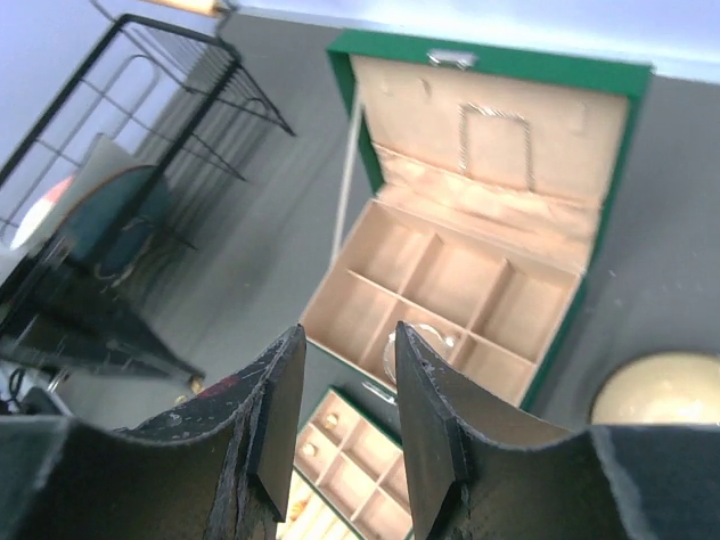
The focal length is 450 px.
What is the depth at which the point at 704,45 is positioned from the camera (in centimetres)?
44.6

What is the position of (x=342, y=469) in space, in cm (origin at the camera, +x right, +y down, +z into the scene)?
(-1.8, 20.2, 44.7)

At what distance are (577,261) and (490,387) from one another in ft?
0.461

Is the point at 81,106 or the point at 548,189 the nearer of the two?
the point at 548,189

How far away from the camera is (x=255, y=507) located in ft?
0.240

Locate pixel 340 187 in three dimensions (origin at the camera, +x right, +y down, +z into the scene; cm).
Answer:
(-2.6, -10.8, 58.8)

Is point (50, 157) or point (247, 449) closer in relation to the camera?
point (247, 449)

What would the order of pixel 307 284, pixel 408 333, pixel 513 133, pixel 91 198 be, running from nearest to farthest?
pixel 408 333 → pixel 513 133 → pixel 91 198 → pixel 307 284

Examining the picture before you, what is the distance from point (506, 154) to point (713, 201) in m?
0.219

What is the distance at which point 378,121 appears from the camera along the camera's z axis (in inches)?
16.30

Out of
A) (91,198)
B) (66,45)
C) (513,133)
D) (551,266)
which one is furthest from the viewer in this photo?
(66,45)

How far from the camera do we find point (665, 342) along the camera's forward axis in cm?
38.1

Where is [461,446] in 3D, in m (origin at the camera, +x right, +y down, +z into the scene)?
(0.014, 0.024, 0.061)

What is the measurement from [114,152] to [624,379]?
55.7 cm

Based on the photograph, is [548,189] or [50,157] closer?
[548,189]

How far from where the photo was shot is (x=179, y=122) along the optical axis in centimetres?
77.6

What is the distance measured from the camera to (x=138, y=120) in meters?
0.801

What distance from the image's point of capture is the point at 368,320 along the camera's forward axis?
0.495 meters

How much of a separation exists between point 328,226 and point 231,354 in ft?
0.666

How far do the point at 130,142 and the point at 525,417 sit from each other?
35.67 inches

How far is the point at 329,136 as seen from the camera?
0.629m

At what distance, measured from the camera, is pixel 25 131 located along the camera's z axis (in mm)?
718

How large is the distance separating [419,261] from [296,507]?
0.903ft
